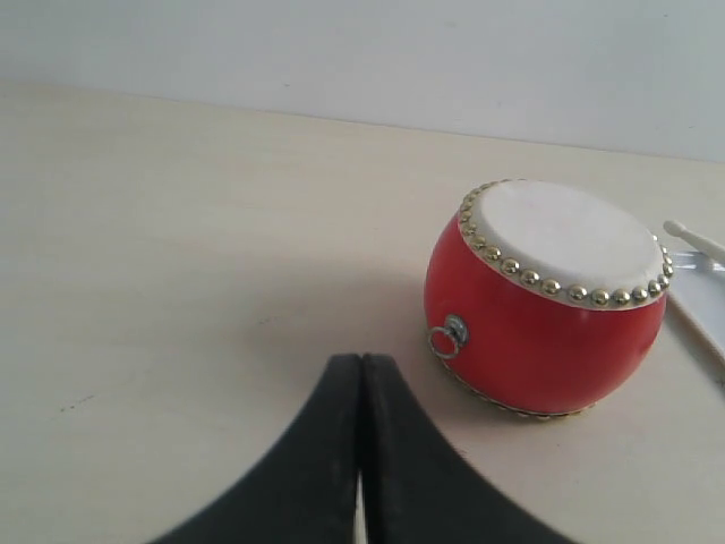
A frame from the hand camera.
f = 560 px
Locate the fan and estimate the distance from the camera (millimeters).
Fan not visible.
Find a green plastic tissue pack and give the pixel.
Not in this picture.
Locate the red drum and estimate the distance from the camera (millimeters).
[549, 299], 283 millimetres
